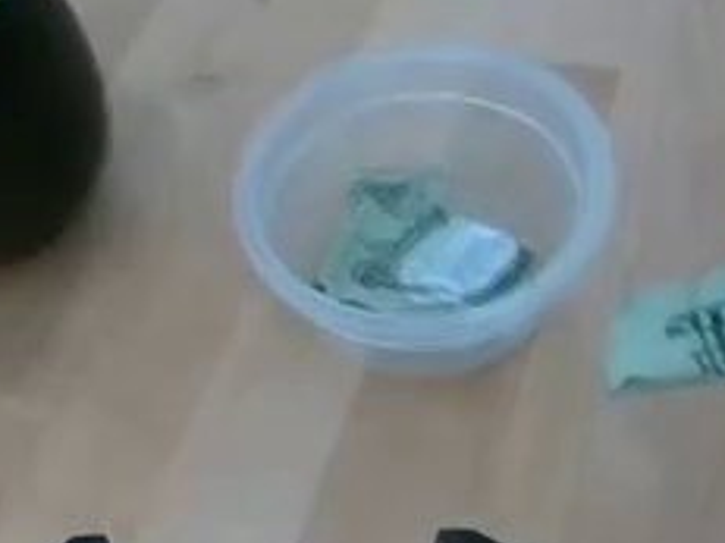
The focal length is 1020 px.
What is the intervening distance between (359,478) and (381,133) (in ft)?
0.391

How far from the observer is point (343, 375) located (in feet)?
1.077

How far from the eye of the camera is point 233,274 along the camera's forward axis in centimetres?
35.6

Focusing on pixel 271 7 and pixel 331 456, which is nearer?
pixel 331 456

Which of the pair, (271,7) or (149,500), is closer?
(149,500)

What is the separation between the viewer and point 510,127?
0.351 meters

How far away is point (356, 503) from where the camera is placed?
11.87 inches

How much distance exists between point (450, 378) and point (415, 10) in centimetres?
17.2

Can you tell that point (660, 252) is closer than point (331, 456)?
No

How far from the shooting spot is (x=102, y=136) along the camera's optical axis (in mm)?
351

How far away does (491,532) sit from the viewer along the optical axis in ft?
0.966

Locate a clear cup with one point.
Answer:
(428, 196)

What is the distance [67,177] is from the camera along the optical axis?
33.7 cm

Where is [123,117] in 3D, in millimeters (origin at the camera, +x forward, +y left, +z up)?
(408, 96, 62)

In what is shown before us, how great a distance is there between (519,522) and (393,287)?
3.35 inches

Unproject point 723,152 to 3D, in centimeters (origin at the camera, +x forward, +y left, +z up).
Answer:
(37.3, -11.7, 3.8)

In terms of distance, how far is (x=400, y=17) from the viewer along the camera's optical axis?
42.8 centimetres
